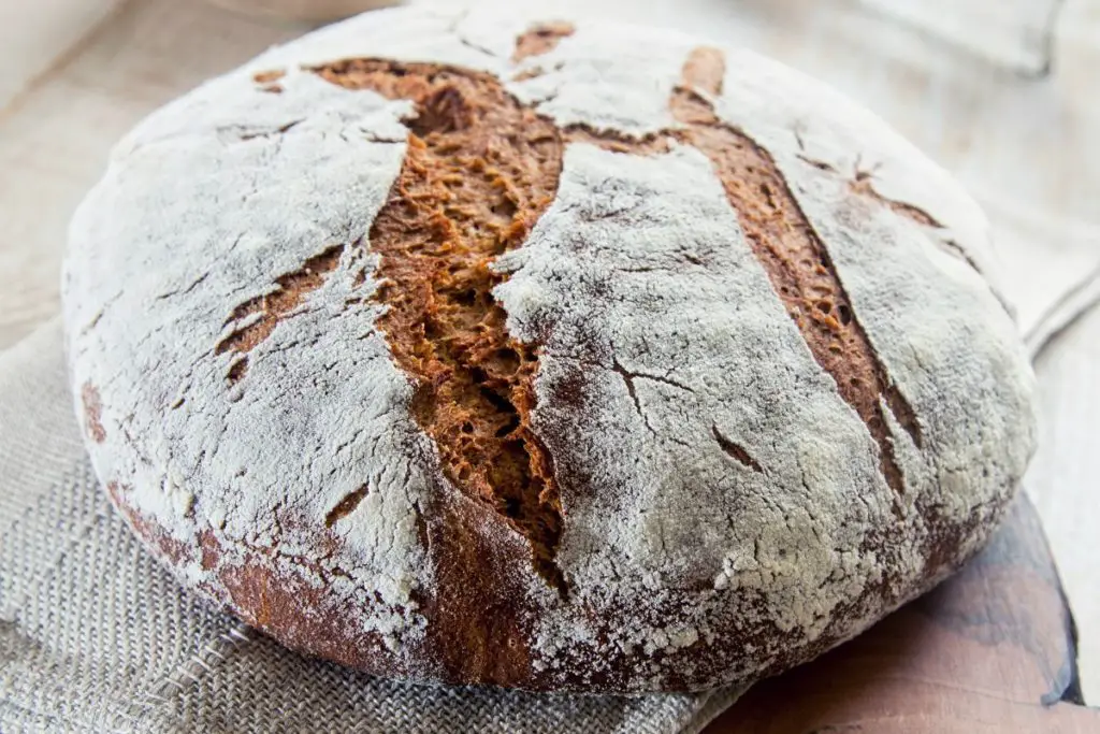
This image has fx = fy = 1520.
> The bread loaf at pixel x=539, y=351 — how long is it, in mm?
Estimated 240mm.
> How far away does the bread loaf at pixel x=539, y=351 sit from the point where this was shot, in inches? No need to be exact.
Roughly 14in from the viewpoint.
